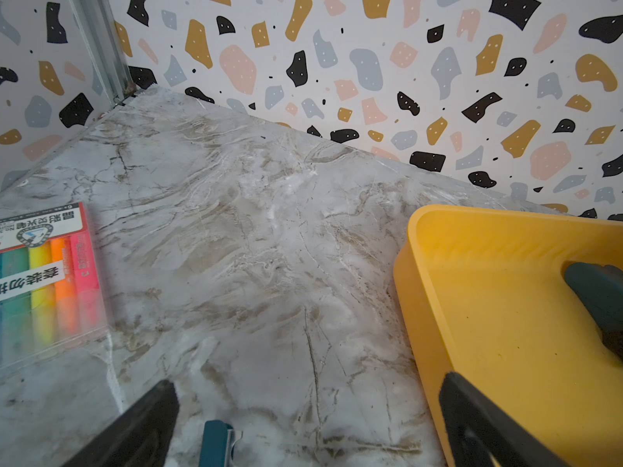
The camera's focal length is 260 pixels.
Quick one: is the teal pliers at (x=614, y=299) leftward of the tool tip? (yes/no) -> No
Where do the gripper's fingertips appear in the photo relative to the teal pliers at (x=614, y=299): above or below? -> Below
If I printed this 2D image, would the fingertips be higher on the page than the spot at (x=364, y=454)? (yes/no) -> Yes
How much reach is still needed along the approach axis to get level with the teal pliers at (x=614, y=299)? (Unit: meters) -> ~0.16 meters
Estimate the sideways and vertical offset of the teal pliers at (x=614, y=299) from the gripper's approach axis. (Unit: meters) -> Right by 0.34 meters, down by 0.09 meters
